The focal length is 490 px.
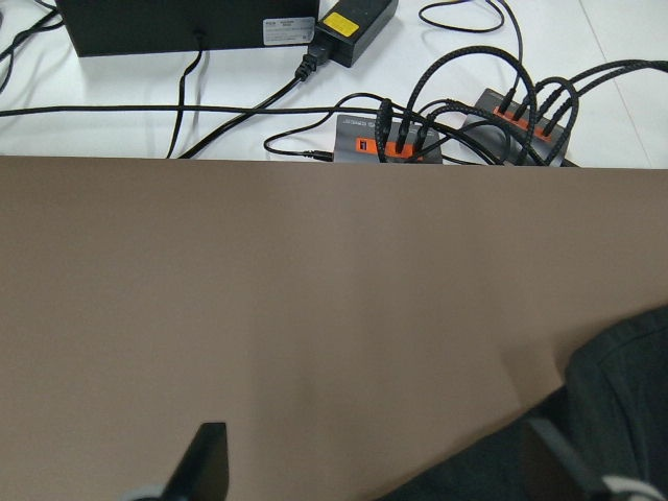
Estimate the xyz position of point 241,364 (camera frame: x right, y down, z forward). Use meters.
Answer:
(-0.054, 0.065, 0.283)

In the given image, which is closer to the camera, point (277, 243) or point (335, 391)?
point (335, 391)

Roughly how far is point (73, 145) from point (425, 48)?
358mm

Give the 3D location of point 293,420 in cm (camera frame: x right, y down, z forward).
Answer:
(-2.3, 9.3, 27.0)

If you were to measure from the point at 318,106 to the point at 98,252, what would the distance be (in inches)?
8.94

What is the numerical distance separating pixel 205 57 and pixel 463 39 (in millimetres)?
277

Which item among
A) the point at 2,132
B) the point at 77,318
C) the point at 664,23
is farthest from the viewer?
the point at 664,23

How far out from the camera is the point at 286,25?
0.473 m

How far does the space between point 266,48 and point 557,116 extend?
289 mm

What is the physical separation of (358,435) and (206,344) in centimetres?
10.3

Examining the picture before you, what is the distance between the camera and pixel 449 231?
0.343 meters

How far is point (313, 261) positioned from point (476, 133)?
232mm

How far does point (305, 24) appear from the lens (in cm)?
47.7

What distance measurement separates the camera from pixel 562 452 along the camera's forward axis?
117 millimetres

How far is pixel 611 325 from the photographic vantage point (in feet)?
1.051

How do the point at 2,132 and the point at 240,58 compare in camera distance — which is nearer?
the point at 2,132

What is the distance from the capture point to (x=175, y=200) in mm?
332

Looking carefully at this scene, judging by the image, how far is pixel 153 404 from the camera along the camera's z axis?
0.268 metres

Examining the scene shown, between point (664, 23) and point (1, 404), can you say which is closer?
point (1, 404)

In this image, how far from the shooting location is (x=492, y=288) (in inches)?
12.79

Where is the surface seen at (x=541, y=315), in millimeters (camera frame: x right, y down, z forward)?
(135, 41, 319)

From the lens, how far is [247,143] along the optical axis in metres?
0.437

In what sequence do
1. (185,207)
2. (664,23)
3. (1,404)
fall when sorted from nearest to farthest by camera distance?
(1,404), (185,207), (664,23)
